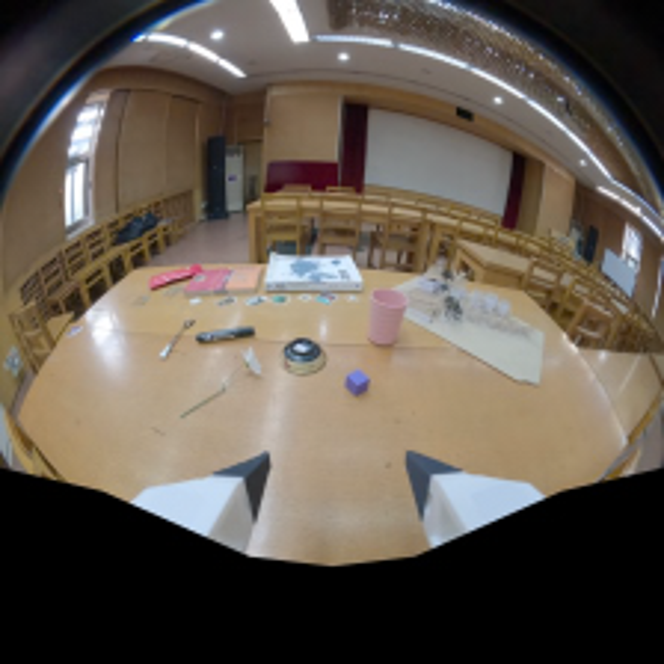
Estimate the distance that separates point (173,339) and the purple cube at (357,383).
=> 0.43 metres
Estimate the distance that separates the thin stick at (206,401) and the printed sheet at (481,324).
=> 0.72 metres
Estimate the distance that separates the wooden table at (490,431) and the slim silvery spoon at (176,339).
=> 0.68 metres
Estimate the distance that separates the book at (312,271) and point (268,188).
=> 5.41 metres
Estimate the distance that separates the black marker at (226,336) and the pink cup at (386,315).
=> 0.34 metres
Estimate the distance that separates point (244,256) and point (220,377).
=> 2.97 metres
